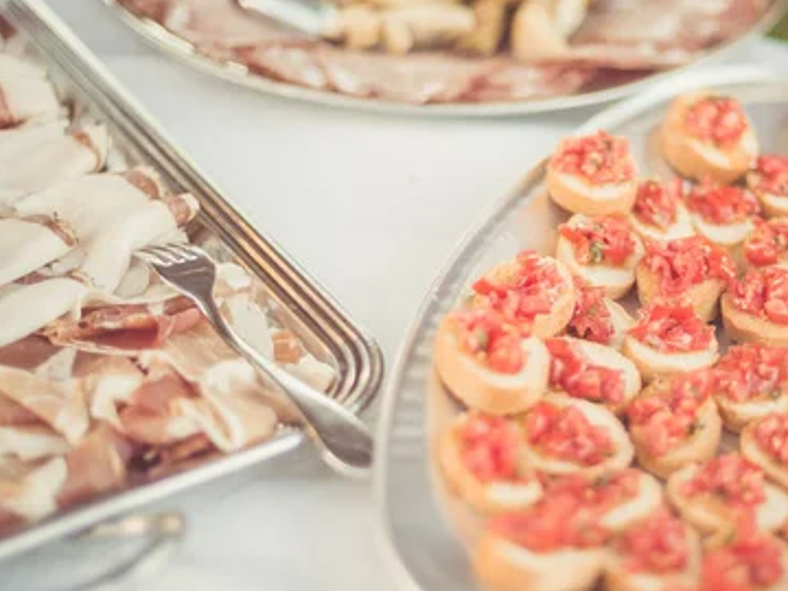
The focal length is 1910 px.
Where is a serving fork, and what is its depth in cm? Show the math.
Position in the image: (303, 397)
Endpoints: (156, 246), (368, 471)
Size in the image = √((368 - 156)² + (471 - 246)²) = 309 px
True size ≈ 13.7 cm
Distance = focal length · true size / size in the image = 1910 · 13.7 / 309 = 84.7 cm
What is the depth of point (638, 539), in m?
0.79
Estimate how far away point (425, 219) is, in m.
1.07
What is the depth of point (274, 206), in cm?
106.7
